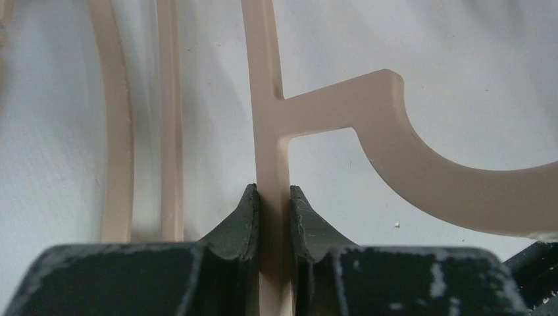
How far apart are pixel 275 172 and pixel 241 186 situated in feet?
0.316

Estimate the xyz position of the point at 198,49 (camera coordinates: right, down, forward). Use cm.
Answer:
(-6.4, -8.6, 21.9)

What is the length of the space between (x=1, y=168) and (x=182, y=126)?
11.9cm

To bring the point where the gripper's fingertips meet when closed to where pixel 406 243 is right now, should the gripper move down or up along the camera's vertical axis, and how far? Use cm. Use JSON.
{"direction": "down", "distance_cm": 5.1}

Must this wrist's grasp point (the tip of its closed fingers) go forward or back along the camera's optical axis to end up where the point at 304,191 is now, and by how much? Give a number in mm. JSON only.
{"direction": "forward", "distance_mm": 70}

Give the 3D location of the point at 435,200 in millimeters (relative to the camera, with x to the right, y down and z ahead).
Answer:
(44, 12, 79)

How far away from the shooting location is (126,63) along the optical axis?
0.683ft

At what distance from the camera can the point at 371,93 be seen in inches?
3.68

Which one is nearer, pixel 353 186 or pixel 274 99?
pixel 274 99

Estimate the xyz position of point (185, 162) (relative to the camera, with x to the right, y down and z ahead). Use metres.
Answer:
(-0.070, 0.003, 0.207)

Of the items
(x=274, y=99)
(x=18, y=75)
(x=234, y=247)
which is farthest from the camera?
(x=18, y=75)

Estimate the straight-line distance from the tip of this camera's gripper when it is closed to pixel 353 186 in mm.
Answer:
97

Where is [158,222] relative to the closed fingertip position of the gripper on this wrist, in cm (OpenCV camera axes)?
(-8.4, 2.7, 4.9)

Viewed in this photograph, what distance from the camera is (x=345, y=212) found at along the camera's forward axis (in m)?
0.222

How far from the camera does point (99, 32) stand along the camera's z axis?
8.17 inches

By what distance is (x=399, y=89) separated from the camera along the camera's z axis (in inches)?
3.55

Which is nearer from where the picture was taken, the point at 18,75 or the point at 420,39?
the point at 18,75

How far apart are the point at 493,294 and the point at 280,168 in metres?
0.094

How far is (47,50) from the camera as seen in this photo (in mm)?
200

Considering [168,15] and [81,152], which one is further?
[168,15]

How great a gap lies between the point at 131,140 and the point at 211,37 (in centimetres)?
10.0

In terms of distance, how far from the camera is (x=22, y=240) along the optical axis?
0.183 m

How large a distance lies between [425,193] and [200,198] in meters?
0.161

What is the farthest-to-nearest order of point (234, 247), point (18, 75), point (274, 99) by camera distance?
point (18, 75) → point (274, 99) → point (234, 247)

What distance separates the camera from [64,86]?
199mm

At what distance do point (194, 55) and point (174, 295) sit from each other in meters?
0.216

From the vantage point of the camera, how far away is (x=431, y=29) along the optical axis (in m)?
0.257
